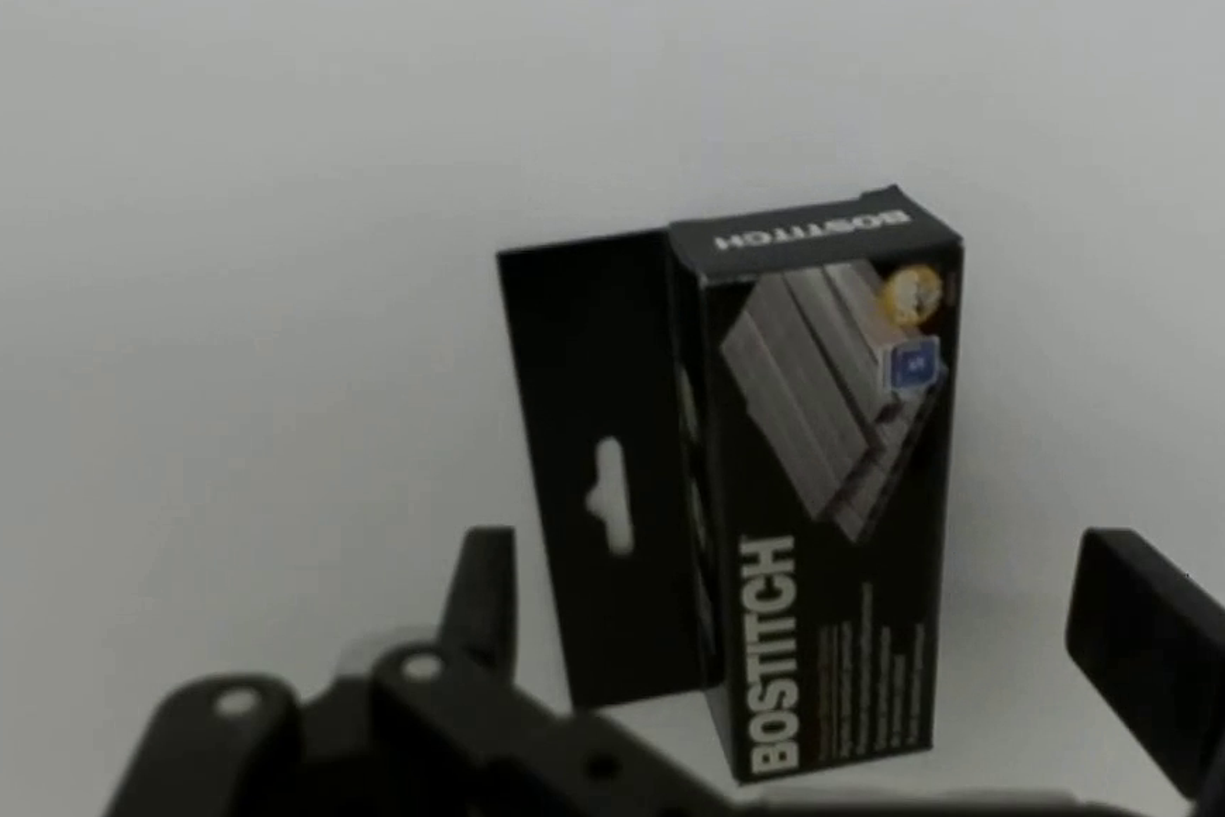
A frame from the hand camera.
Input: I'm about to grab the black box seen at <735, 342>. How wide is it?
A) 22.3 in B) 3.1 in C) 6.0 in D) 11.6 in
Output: B
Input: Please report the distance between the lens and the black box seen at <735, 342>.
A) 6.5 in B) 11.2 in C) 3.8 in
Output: A
